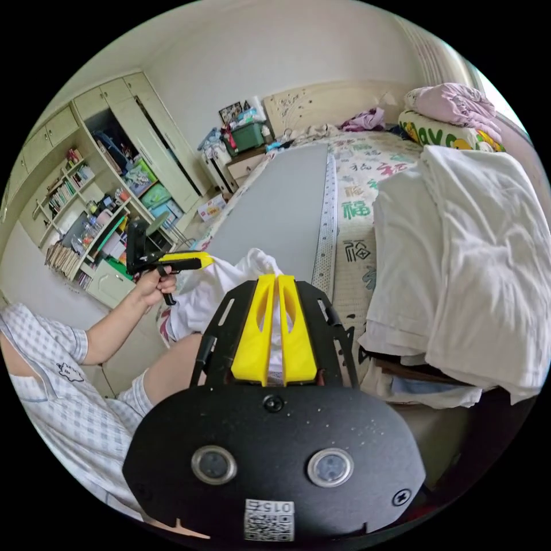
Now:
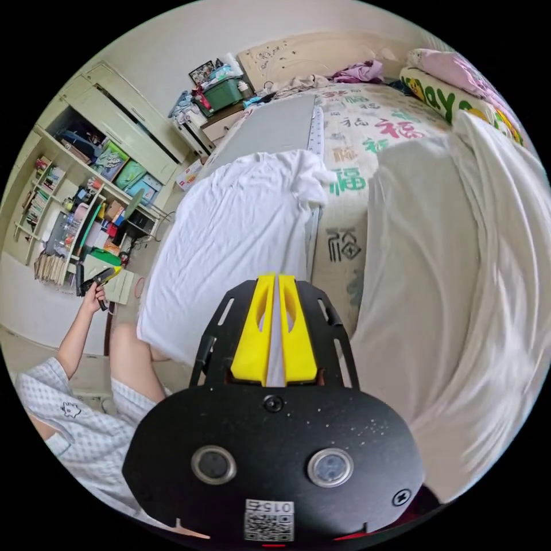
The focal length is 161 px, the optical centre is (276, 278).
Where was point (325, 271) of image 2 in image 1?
[344, 269]
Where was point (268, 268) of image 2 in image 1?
[301, 266]
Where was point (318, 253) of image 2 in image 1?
[339, 256]
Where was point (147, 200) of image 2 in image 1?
[168, 224]
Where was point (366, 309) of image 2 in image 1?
[380, 273]
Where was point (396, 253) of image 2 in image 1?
[392, 235]
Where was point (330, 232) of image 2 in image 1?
[346, 243]
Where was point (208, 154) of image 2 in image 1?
[231, 190]
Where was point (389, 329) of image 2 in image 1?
[397, 272]
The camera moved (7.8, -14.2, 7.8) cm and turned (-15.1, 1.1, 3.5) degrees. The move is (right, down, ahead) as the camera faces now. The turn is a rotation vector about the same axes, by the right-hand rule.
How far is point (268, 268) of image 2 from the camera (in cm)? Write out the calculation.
Match in image 1: (301, 266)
Lens distortion: small
Without the rotation = (301, 266) rotated by (15.1, -1.1, -3.5) degrees = (297, 220)
Parallax in y = 220 - 268 = -48 px
Pixels from centre = 220 - 278 = -58 px
Depth = (focal length * move down - pixels from centre * move ahead) / parallax = (161 * (-14.2) - (-58) * 7.8) / (-48) = (-2286.2 - (-452.4)) / (-48) = -1833.8 / (-48) = 38.2 cm
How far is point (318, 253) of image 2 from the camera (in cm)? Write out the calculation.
Match in image 1: (339, 256)
Lens distortion: small
Without the rotation = (339, 256) rotated by (15.1, -1.1, -3.5) degrees = (337, 206)
Parallax in y = 206 - 253 = -47 px
Pixels from centre = 206 - 278 = -72 px
Depth = (focal length * move down - pixels from centre * move ahead) / parallax = (161 * (-14.2) - (-72) * 7.8) / (-47) = (-2286.2 - (-561.6)) / (-47) = -1724.6 / (-47) = 36.7 cm
